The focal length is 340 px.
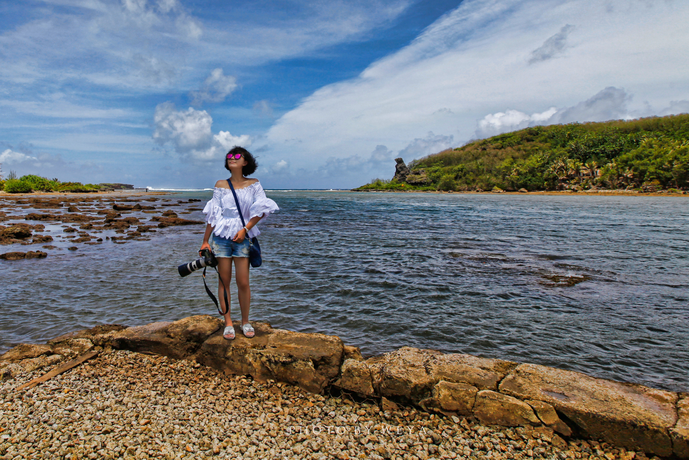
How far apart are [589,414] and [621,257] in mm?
10776

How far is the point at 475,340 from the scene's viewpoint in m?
5.47

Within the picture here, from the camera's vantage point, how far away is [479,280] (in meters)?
8.79

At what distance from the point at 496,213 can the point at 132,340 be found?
29677 mm

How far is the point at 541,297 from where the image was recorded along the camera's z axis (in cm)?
747

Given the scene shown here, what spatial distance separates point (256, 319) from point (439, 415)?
12.7ft

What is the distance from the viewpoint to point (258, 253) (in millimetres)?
4406

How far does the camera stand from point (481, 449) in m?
2.87

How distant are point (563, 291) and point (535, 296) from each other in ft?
2.88

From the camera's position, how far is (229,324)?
14.5 feet

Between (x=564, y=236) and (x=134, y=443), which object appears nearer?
(x=134, y=443)

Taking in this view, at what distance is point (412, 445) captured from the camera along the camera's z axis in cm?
289

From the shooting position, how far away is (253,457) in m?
2.70

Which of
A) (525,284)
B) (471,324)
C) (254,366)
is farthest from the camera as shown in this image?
(525,284)

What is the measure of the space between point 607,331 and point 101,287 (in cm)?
1030

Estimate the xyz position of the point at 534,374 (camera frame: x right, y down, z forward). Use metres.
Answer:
(2.05, 1.56, 3.68)

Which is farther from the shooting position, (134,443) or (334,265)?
(334,265)

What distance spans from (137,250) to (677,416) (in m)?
14.4

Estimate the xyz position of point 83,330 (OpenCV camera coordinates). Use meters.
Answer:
(-3.84, 1.48, 5.03)

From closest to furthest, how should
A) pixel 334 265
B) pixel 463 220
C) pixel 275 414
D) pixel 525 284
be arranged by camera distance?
pixel 275 414 < pixel 525 284 < pixel 334 265 < pixel 463 220

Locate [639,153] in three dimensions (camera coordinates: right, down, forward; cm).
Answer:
(5466, -1416, 6334)

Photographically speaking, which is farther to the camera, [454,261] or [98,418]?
[454,261]

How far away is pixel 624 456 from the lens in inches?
110
